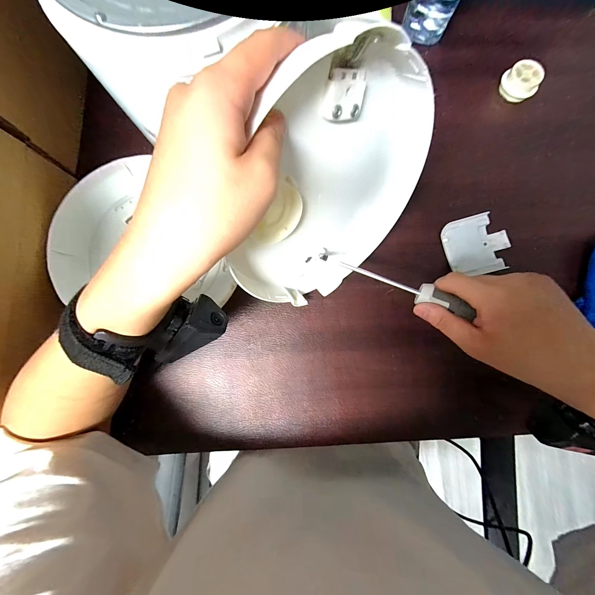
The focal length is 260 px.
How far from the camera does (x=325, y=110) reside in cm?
17.5

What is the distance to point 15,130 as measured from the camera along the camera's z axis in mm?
255

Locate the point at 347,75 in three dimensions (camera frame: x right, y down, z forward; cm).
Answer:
(3.2, -14.3, 16.7)

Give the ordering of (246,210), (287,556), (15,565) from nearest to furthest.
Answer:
(246,210) → (15,565) → (287,556)

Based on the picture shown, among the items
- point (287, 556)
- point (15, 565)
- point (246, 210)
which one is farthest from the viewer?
point (287, 556)

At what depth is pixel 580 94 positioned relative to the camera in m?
0.478

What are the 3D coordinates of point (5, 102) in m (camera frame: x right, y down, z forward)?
(-0.276, -0.185, 0.246)

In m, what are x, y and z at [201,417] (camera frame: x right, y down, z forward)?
(-0.109, 0.136, 0.294)

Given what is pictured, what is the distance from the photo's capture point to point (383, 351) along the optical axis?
0.308m

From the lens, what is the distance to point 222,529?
0.205m

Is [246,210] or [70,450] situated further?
[70,450]

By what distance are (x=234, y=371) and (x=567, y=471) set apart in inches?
17.15

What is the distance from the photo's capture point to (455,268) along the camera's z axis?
320mm

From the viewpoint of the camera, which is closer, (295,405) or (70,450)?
(70,450)

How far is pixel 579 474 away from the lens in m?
0.318

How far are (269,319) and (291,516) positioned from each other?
7.53 inches

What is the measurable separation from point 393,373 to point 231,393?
0.192 metres

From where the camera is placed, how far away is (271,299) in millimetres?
254

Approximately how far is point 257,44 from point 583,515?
568 millimetres

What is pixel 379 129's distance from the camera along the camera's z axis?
0.712 feet

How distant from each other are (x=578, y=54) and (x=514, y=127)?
33.3 cm

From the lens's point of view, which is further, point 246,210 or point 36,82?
point 36,82

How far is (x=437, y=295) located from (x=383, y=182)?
0.420 ft
